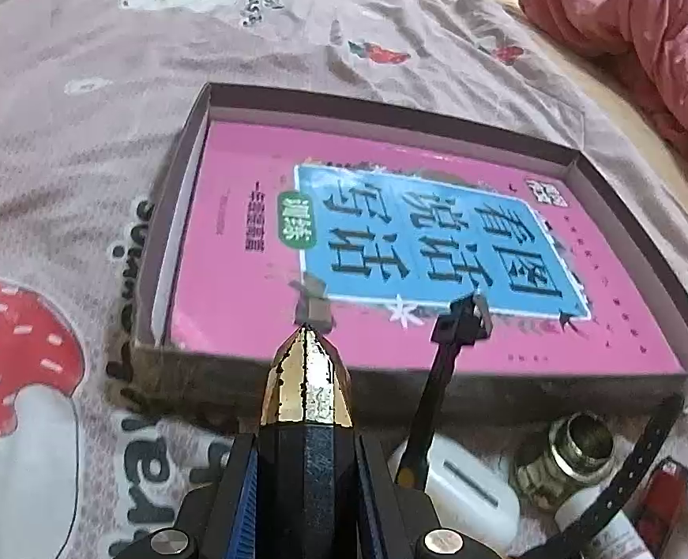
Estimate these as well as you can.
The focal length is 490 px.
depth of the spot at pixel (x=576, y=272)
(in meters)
Its depth is about 0.29 m.
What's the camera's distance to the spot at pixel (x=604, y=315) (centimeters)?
It's about 27 cm away.
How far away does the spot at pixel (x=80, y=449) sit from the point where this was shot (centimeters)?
The spot at pixel (x=80, y=449) sits about 14 cm away.
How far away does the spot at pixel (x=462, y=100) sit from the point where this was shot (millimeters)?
About 469 mm.
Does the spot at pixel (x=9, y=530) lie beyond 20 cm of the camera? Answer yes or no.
no
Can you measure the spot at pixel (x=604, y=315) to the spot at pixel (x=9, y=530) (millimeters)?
approx 314 mm
